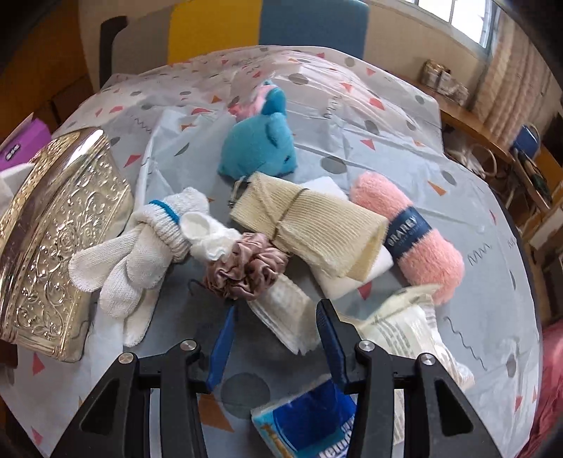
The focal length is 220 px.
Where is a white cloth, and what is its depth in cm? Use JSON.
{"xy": [335, 286], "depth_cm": 13.9}
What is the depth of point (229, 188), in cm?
20.3
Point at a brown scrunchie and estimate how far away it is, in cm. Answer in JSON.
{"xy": [255, 263], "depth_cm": 11.7}
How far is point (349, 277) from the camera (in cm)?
13.1
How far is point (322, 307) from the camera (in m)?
0.10
